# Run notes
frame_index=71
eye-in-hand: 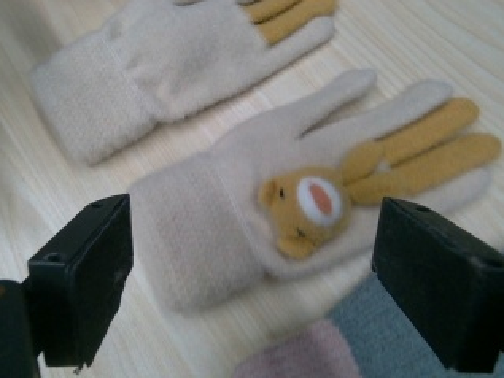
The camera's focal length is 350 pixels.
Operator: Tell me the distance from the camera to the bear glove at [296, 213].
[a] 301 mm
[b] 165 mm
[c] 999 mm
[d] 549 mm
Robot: b
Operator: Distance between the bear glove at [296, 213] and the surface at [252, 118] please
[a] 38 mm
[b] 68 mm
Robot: b
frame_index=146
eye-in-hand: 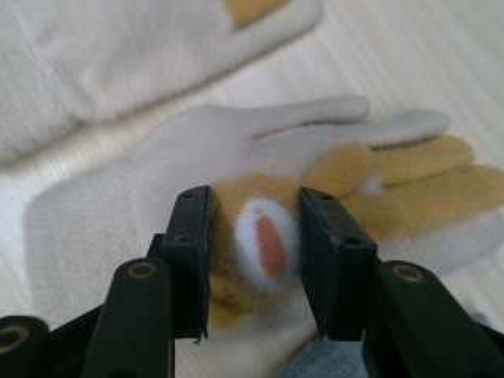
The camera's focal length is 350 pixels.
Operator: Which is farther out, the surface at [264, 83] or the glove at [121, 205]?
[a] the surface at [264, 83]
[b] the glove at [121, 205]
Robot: a
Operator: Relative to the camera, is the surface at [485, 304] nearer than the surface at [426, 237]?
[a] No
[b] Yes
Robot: a
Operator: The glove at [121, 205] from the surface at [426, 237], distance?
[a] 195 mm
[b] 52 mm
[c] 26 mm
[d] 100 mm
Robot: d
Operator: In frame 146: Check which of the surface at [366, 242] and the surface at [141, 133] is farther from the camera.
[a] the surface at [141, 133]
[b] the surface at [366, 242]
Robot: a
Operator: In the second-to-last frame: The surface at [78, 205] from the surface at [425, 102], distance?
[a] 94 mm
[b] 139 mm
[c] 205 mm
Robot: c
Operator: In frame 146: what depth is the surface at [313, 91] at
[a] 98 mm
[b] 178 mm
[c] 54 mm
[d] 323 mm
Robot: b
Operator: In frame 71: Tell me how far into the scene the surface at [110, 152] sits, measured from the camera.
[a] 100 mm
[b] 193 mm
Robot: b
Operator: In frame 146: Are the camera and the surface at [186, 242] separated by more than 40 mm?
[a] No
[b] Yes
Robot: b
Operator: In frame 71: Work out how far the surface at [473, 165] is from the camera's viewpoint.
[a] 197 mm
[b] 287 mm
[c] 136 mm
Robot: a
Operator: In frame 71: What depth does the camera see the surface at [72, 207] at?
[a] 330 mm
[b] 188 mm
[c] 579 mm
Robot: b
